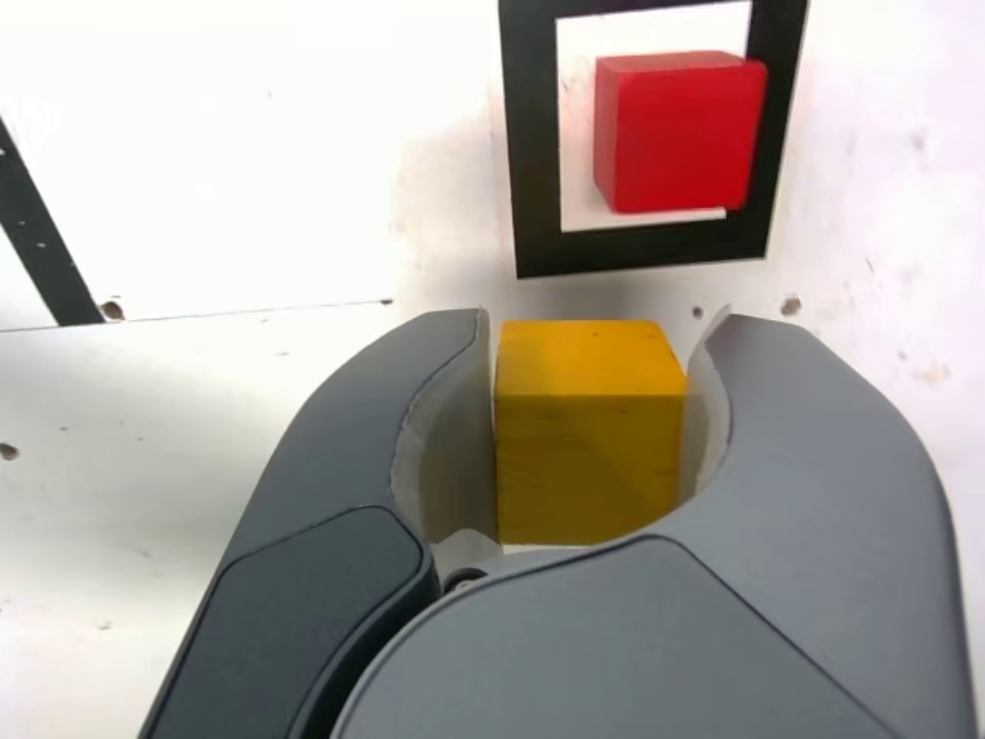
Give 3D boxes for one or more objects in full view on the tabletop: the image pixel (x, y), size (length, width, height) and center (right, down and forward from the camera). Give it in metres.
red cube: [673, 131]; [0.042, 0.040, 0.042]; [0.053, -0.076, 0.186] m

